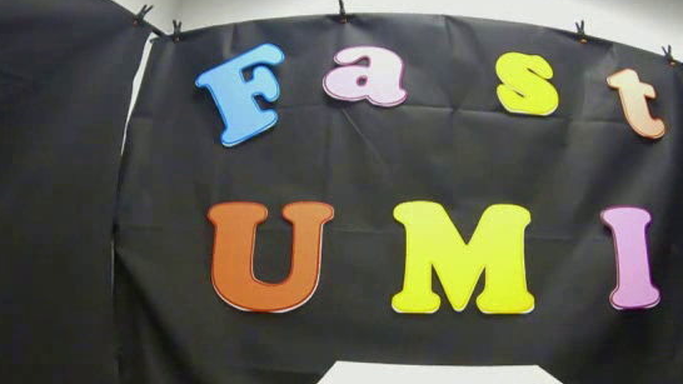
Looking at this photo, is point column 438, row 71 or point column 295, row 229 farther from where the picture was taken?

point column 438, row 71

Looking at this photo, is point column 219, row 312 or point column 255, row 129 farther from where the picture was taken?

point column 255, row 129

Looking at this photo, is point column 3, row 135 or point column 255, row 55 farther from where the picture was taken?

point column 255, row 55

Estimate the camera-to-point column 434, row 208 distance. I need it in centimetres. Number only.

92.9

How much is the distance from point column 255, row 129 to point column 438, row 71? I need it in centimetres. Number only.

53.2

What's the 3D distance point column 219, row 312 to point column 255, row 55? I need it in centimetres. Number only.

83.0

